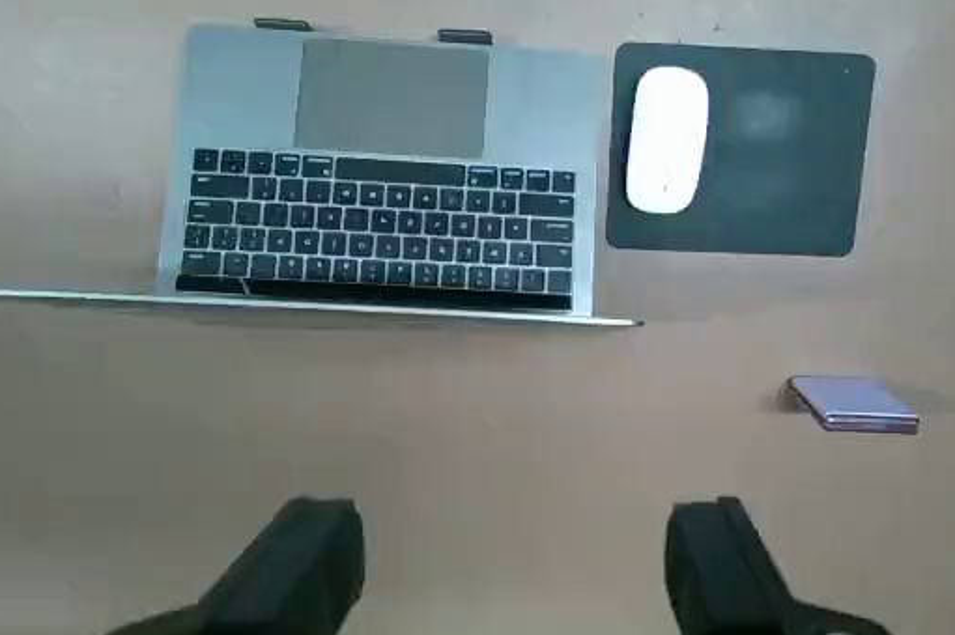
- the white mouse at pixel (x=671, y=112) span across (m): 0.06
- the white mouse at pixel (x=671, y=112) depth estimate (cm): 55
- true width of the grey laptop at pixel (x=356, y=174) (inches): 8
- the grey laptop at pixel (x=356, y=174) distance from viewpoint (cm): 52
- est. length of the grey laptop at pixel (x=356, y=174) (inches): 12
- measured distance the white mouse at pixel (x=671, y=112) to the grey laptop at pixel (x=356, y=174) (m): 0.24
